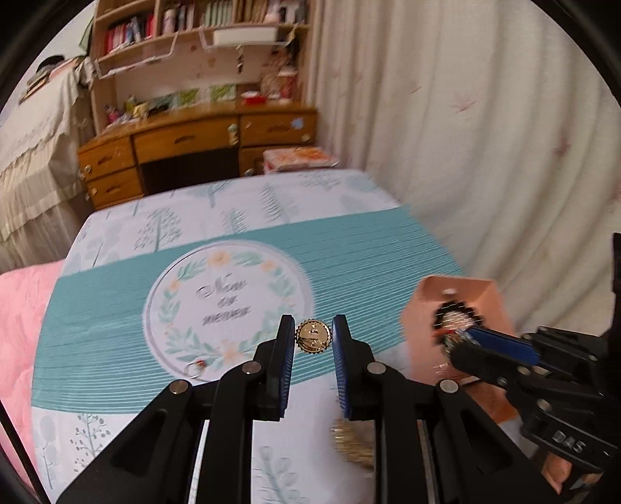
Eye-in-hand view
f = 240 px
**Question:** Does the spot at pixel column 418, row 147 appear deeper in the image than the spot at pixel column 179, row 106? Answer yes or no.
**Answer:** no

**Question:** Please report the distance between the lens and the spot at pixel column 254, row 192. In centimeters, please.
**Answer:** The camera is separated from the spot at pixel column 254, row 192 by 42.9 centimeters.

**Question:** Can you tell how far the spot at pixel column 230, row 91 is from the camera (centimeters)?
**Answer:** The camera is separated from the spot at pixel column 230, row 91 by 111.9 centimeters.

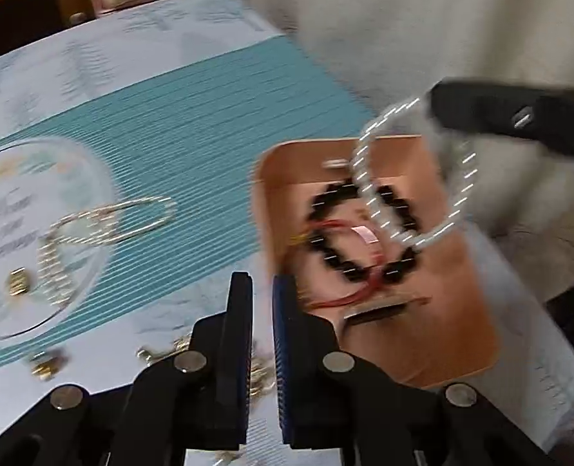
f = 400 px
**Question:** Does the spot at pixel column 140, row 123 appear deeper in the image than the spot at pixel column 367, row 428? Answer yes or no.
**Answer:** yes

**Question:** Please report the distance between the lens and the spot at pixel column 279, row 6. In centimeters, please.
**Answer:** The camera is separated from the spot at pixel column 279, row 6 by 62.4 centimeters.

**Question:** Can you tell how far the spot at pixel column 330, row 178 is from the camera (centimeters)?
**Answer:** The camera is separated from the spot at pixel column 330, row 178 by 30.6 centimeters.

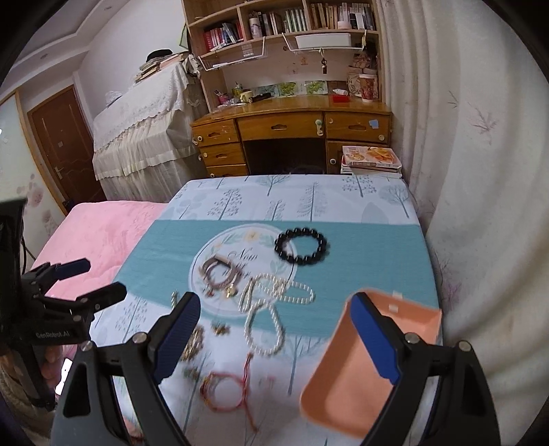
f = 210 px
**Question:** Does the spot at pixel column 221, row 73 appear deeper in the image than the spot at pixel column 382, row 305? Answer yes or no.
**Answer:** yes

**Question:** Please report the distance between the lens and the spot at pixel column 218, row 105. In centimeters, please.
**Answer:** The camera is separated from the spot at pixel column 218, row 105 by 132.1 centimeters.

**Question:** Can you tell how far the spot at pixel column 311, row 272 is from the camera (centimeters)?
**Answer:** The camera is separated from the spot at pixel column 311, row 272 by 33.7 centimeters.

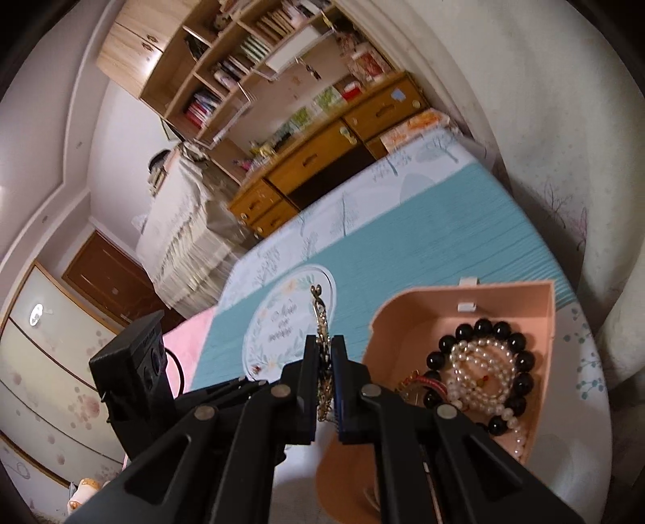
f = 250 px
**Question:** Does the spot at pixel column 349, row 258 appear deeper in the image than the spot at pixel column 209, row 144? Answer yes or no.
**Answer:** no

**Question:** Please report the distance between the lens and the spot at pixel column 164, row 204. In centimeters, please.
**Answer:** The camera is separated from the spot at pixel column 164, row 204 by 150.3 centimeters.

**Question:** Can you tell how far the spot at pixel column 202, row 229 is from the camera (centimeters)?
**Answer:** The camera is separated from the spot at pixel column 202, row 229 by 139.4 centimeters.

